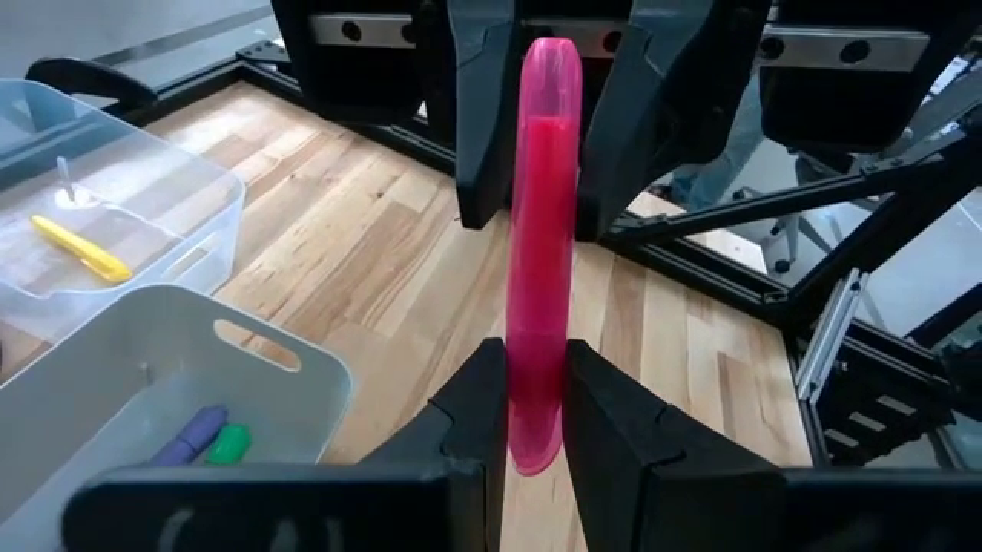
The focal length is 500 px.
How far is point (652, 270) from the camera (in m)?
0.605
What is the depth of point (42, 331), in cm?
31.4
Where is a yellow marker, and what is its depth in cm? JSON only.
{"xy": [94, 255], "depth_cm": 35.4}
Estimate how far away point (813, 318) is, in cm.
57.6
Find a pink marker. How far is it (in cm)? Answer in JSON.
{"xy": [550, 97], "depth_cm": 8.3}
